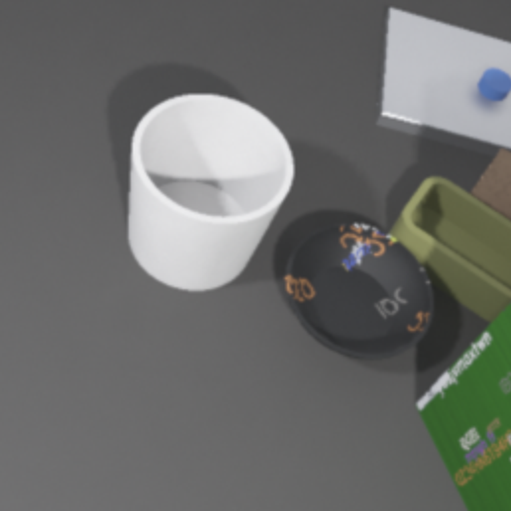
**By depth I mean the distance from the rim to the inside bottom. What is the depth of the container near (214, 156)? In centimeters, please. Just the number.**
6.4

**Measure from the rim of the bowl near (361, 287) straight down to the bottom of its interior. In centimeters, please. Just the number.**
1.9

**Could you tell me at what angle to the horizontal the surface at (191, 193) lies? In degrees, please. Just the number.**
1

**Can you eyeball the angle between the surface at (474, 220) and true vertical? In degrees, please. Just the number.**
1

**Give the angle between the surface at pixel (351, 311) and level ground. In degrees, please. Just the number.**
0

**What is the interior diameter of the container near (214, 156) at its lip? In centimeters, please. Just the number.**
7.3

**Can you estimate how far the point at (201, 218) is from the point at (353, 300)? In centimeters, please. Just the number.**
11.7

